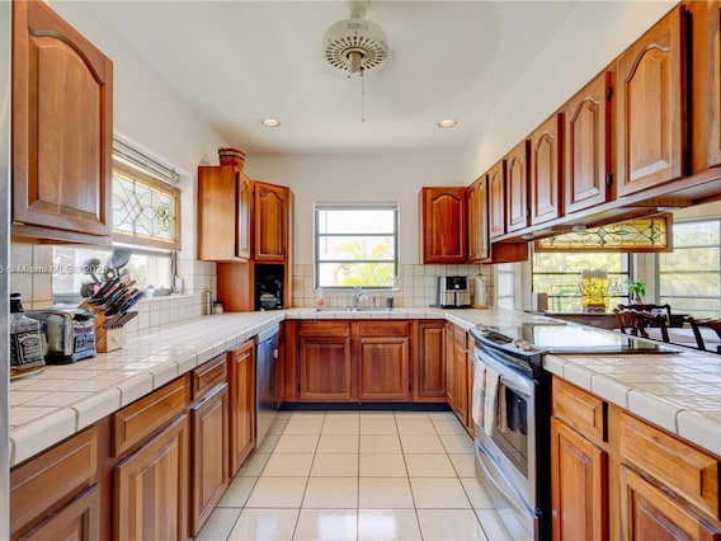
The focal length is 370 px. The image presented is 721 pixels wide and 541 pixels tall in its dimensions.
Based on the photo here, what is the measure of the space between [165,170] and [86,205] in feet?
4.90

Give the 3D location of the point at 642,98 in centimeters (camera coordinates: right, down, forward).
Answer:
(101, -62, 137)

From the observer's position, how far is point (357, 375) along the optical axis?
10.8ft

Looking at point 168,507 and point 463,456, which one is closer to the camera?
point 168,507

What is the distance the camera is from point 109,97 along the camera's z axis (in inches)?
56.6

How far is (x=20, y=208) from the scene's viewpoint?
1049 millimetres

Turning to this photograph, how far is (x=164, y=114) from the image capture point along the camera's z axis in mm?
2493

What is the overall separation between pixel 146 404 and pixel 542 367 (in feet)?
4.86

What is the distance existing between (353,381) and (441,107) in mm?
2391

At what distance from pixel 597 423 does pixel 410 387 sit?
2.18m

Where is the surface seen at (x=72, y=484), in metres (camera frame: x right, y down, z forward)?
(-0.71, 0.53, 0.90)

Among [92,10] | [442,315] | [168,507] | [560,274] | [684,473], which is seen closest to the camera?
[684,473]

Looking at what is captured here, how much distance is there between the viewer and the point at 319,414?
327cm

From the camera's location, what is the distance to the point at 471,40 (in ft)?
6.90

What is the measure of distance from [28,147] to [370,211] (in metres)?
3.22

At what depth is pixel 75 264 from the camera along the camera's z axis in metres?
1.85

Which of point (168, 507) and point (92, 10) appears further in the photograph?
point (92, 10)

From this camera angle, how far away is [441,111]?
3.02 metres

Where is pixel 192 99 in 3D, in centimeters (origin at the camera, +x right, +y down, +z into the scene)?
(-126, -127, 275)

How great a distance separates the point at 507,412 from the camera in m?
1.81

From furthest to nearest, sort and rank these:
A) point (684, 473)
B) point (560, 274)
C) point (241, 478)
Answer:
point (560, 274), point (241, 478), point (684, 473)

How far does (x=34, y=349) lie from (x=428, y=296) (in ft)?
11.1

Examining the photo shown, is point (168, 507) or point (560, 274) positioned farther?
point (560, 274)
